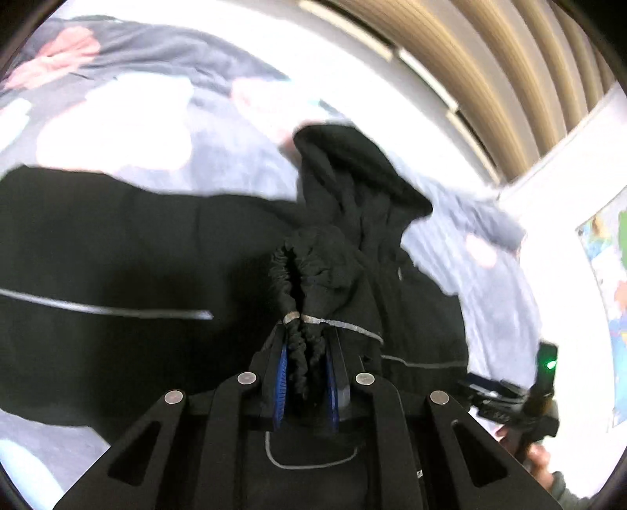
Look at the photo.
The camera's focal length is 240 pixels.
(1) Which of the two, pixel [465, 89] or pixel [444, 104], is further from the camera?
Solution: Pixel [444, 104].
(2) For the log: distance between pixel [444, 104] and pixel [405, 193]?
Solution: Approximately 39.5 centimeters.
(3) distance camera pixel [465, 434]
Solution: Approximately 4.7 centimeters.
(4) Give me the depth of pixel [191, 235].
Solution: Approximately 18.3 centimeters.
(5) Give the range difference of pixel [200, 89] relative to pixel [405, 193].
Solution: Approximately -11.4 centimeters.
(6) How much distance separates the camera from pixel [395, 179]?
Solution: Approximately 38.3 centimeters.
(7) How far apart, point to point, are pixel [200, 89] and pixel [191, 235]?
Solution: Approximately 28.7 centimeters.
